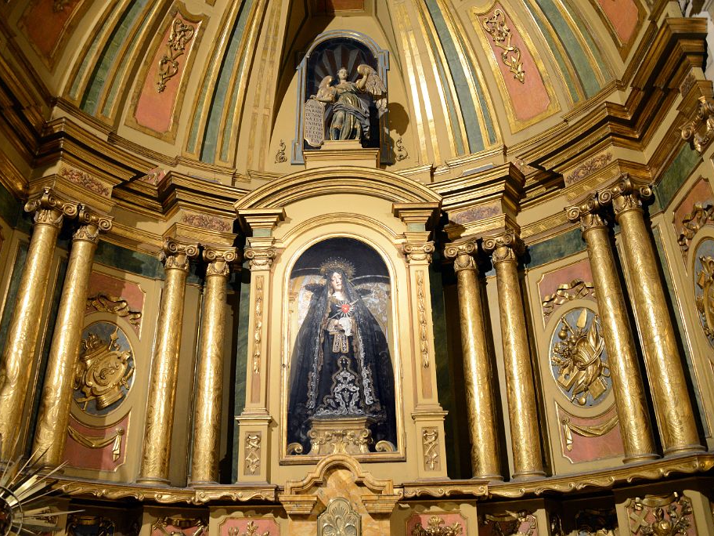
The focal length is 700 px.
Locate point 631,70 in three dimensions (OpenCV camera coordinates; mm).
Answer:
(3193, -2300, 8134)

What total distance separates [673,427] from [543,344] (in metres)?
2.14

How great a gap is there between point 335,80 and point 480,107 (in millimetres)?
2374

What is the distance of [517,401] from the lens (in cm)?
840

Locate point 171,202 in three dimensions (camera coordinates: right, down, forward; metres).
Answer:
(-2.50, -0.88, 9.53)

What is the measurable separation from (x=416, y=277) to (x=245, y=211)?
241 centimetres

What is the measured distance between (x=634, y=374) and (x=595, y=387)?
719mm

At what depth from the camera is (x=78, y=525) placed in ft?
24.5

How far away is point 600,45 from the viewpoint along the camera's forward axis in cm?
909

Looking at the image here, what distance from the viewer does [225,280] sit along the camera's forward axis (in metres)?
9.43

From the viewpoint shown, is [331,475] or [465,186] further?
[465,186]

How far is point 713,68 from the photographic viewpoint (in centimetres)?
674

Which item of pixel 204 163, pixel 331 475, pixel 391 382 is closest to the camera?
pixel 331 475

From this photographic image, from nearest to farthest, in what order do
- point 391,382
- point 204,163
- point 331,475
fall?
point 331,475 < point 391,382 < point 204,163

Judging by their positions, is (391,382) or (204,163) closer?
(391,382)

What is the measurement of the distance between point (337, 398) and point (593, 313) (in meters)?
3.27

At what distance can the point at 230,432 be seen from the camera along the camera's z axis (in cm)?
893

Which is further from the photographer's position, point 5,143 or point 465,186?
point 465,186

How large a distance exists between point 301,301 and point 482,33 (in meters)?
5.00

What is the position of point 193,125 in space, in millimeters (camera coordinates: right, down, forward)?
(-2432, -2118, 10513)

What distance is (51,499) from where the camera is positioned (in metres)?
7.08

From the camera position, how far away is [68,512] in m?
6.87

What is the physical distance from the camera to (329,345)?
345 inches
